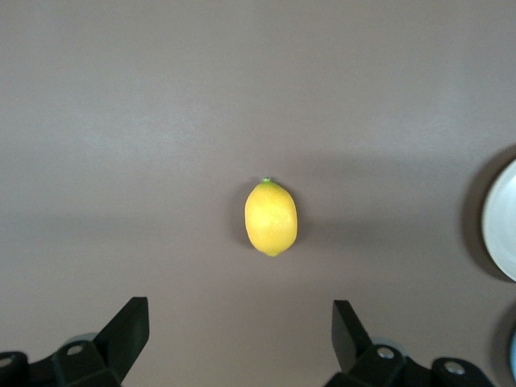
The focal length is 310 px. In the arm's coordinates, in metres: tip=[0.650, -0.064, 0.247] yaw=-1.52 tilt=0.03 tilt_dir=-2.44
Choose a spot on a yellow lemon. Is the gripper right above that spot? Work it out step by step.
Yellow lemon: pixel (271, 218)
Spot straight below the gripper: (248, 230)
Offset right in the image ≈ 0.026 m
Offset up in the image ≈ 0.017 m
Image right, in the arm's axes = (cos(yaw), sin(yaw)) = (cos(-1.52), sin(-1.52)) = (0.051, -0.999)
Image up, in the arm's axes = (-sin(yaw), cos(yaw)) = (0.999, 0.051)
Move = offset right × image right + offset up × image up = 0.026 × (0.051, -0.999) + 0.017 × (0.999, 0.051) = (0.018, -0.025) m
Goal = tip + move = (0.650, -0.064) + (0.018, -0.025) = (0.668, -0.089) m
Distance to move = √(0.018² + (-0.025)²) = 0.031 m
Lined up (within 0.02 m)? 0.031 ≥ 0.02, so no
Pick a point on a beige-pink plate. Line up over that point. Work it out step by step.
Beige-pink plate: pixel (501, 222)
Spot straight below the gripper: (248, 230)
Offset right in the image ≈ 0.332 m
Offset up in the image ≈ -0.006 m (measured parallel to the ground, though from here the point appears above the landing spot)
Image right, in the arm's axes = (cos(yaw), sin(yaw)) = (cos(-1.52), sin(-1.52)) = (0.051, -0.999)
Image up, in the arm's axes = (-sin(yaw), cos(yaw)) = (0.999, 0.051)
Move = offset right × image right + offset up × image up = 0.332 × (0.051, -0.999) + (-0.006) × (0.999, 0.051) = (0.011, -0.332) m
Goal = tip + move = (0.650, -0.064) + (0.011, -0.332) = (0.661, -0.396) m
Distance to move = √(0.011² + (-0.332)²) = 0.332 m
Already lined up (within 0.02 m)? 0.332 ≥ 0.02, so no
